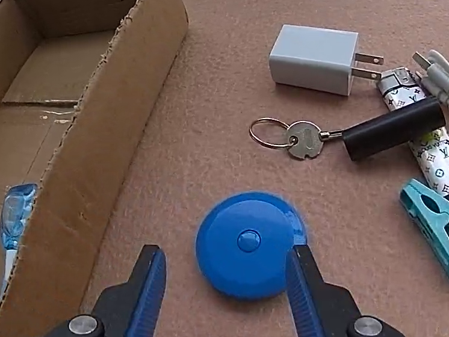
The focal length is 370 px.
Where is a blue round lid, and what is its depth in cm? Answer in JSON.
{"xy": [244, 239], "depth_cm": 16.0}
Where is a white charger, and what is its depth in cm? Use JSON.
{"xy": [311, 57], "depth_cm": 19.4}
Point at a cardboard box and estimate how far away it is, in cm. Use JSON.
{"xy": [50, 92], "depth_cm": 26.1}
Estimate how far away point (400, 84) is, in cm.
18.6
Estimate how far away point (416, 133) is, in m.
0.160
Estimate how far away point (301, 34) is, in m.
0.205
